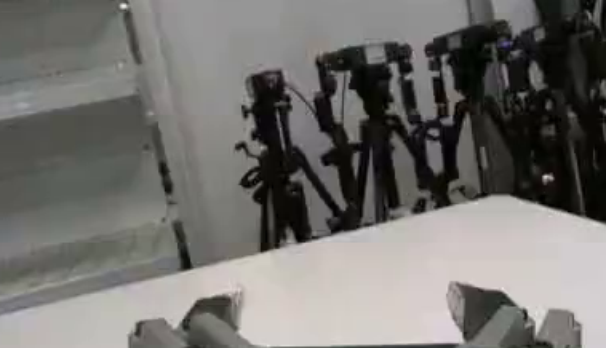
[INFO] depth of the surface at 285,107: 3.7 feet
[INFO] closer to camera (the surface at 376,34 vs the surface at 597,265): the surface at 597,265
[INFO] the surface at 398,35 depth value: 5.9 feet
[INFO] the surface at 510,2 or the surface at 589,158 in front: the surface at 589,158
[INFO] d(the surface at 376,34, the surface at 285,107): 2.6 feet
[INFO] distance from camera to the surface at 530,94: 4.3 feet
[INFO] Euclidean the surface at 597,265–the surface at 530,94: 3.2 feet
